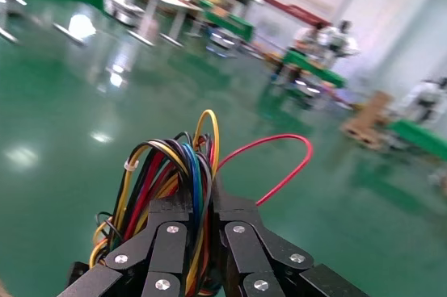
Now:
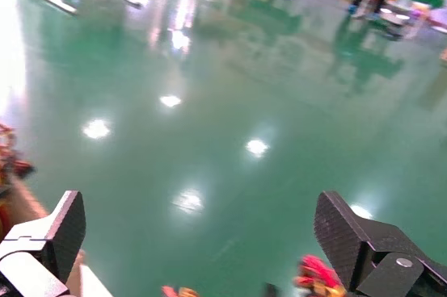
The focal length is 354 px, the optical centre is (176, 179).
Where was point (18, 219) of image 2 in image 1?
out of view
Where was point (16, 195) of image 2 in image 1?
out of view
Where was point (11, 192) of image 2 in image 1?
out of view
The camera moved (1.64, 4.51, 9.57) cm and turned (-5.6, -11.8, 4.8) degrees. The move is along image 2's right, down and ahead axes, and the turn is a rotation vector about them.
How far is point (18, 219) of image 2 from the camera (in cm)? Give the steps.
Match in image 1: out of view, so can't triangulate
Depth by eye: about 46.5 cm
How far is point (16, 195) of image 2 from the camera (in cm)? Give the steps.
Match in image 1: out of view, so can't triangulate
Depth by eye: about 45.2 cm
